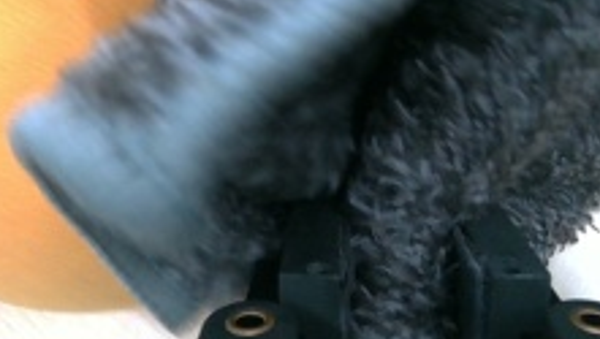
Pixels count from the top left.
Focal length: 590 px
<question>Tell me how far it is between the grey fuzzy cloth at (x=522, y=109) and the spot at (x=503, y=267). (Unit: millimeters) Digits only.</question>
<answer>24</answer>
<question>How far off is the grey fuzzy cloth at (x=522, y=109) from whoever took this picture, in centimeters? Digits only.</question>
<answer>8.3</answer>
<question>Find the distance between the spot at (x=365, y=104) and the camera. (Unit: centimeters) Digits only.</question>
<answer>8.7</answer>
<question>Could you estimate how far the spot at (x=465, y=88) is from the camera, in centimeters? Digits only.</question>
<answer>8.2</answer>
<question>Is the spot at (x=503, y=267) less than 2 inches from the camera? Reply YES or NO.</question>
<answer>NO</answer>
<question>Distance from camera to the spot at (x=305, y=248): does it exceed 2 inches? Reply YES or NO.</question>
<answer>YES</answer>
